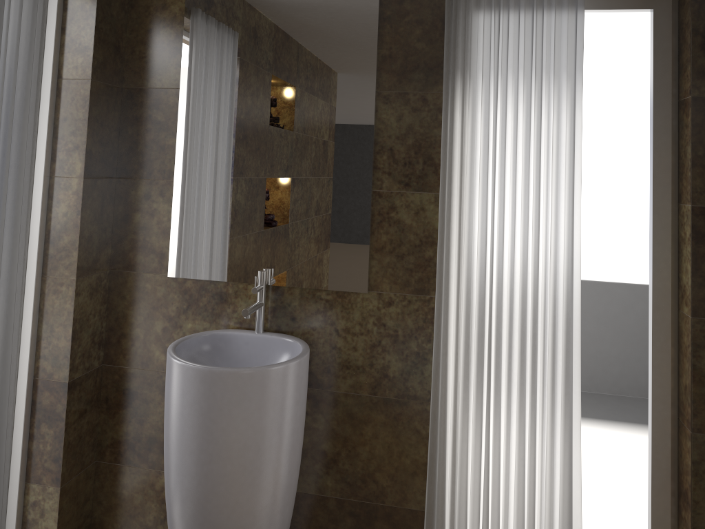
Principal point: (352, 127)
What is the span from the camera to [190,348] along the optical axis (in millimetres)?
2039

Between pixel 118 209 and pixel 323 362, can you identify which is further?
pixel 118 209

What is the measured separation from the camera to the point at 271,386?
5.80 ft

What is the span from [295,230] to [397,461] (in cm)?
86

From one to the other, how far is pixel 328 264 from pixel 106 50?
1.16 meters

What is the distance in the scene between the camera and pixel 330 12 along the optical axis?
221 cm

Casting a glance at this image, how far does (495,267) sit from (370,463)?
0.81 meters

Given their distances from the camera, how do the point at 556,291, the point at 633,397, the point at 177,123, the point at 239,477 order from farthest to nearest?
the point at 633,397, the point at 177,123, the point at 556,291, the point at 239,477

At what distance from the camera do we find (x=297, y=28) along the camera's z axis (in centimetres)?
223

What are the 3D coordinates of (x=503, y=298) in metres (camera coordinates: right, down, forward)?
(0.51, 0.58, 2.02)

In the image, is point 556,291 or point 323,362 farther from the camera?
point 323,362

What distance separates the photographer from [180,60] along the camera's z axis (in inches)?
91.5

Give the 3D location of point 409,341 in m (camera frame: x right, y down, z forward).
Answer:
(0.20, 0.74, 2.07)

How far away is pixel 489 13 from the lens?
207 centimetres

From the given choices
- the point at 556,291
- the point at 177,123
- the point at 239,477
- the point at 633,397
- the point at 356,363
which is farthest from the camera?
the point at 633,397

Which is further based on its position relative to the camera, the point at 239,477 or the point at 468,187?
the point at 468,187

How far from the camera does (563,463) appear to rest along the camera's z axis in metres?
1.90

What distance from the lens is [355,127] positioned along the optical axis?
216 centimetres

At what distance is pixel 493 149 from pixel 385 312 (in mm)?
685

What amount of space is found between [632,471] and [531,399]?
177cm

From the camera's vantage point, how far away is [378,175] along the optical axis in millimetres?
2137

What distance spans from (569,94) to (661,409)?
1.10m

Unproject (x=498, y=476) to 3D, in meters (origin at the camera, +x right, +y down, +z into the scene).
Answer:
(0.48, 1.13, 1.94)
